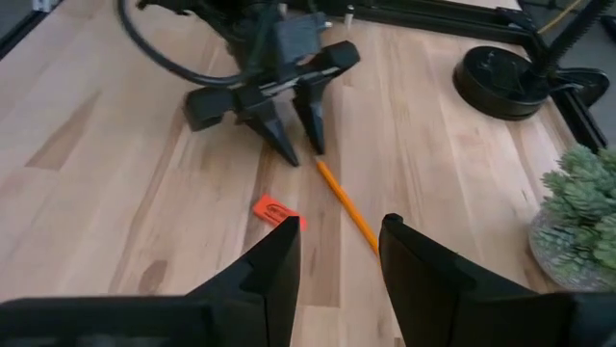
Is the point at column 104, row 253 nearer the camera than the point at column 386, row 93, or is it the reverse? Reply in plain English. Of the two, the point at column 104, row 253 and the point at column 386, row 93, the one nearest the camera is the point at column 104, row 253.
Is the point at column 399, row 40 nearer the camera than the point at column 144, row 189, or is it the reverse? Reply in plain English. Of the two, the point at column 399, row 40 and the point at column 144, row 189, the one nearest the camera is the point at column 144, row 189.
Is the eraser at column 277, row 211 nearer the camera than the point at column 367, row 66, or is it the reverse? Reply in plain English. Of the two, the eraser at column 277, row 211 and the point at column 367, row 66, the one nearest the camera is the eraser at column 277, row 211.
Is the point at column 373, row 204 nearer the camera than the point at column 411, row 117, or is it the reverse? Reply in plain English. Of the two, the point at column 373, row 204 and the point at column 411, row 117, the one nearest the camera is the point at column 373, row 204.
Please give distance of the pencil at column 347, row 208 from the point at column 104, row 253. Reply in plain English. The vector from the pencil at column 347, row 208 to the point at column 104, row 253 has a length of 0.211 m.
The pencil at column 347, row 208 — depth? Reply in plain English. The depth of the pencil at column 347, row 208 is 0.301 m.
